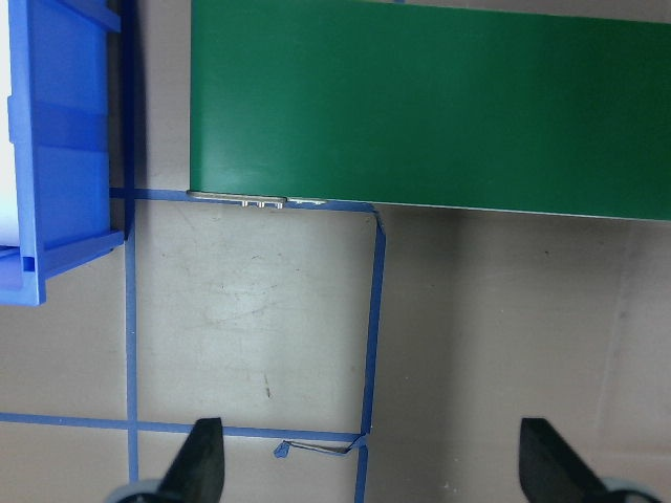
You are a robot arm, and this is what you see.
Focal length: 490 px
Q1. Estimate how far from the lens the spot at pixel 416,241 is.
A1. About 46.6 cm.

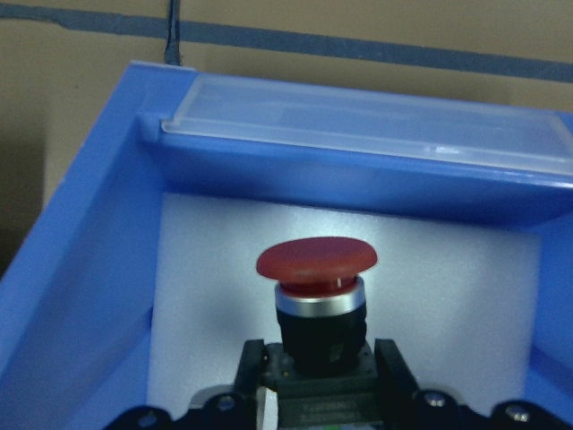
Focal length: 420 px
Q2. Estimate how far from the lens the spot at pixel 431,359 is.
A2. About 19.3 cm.

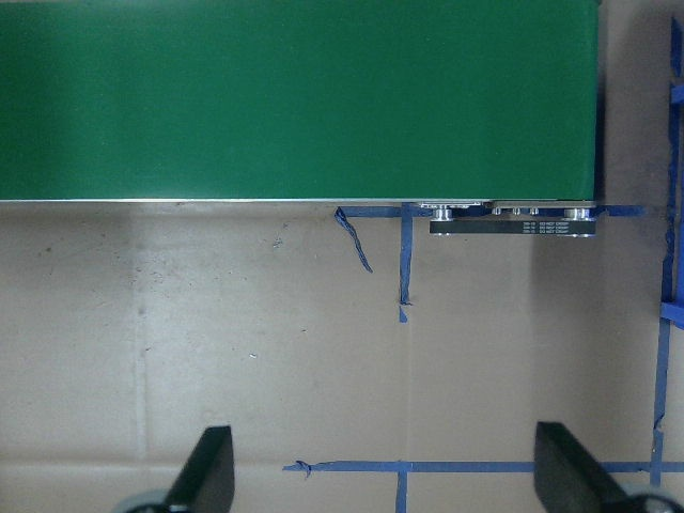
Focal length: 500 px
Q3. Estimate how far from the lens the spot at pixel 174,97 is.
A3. About 37.7 cm.

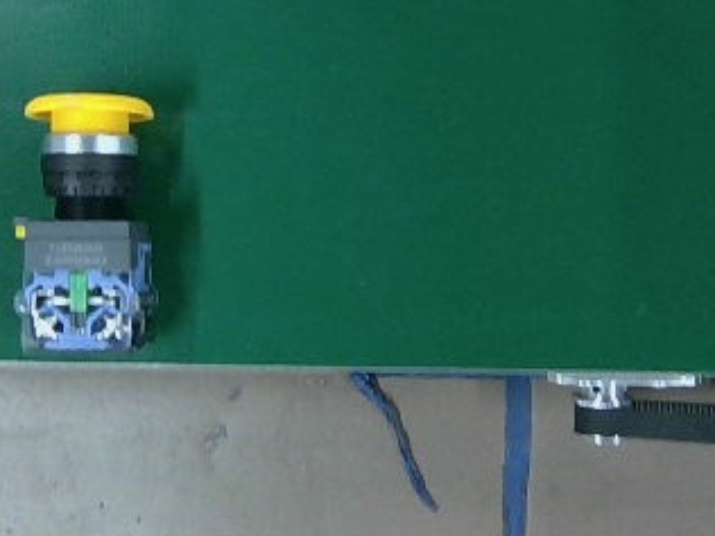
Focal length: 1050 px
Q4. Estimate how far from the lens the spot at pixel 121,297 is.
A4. About 32.8 cm.

